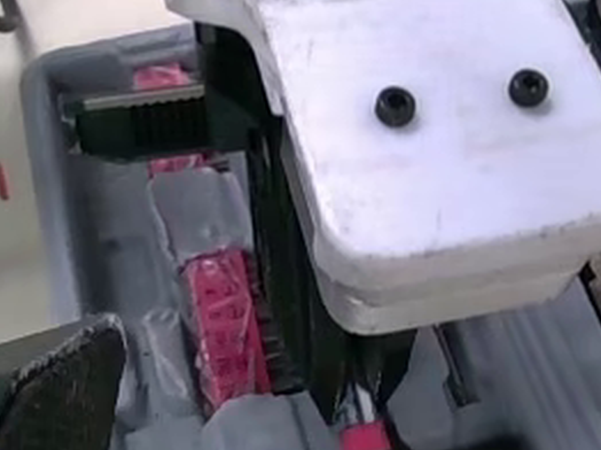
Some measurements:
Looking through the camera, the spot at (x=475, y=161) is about 12 cm away.
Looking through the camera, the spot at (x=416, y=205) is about 12 cm away.
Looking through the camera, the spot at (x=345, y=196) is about 12 cm away.
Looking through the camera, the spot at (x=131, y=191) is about 28 cm away.
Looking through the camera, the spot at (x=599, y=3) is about 32 cm away.
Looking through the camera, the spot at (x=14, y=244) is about 29 cm away.
